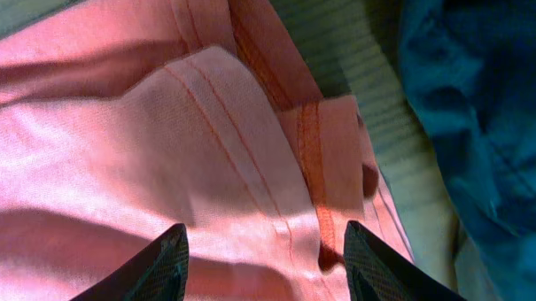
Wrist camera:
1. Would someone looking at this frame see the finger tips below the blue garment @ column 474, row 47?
Yes.
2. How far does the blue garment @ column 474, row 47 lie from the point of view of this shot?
88 mm.
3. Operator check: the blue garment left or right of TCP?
Right.
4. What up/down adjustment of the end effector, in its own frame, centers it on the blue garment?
61 mm up.
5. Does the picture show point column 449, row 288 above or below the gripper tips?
Below.
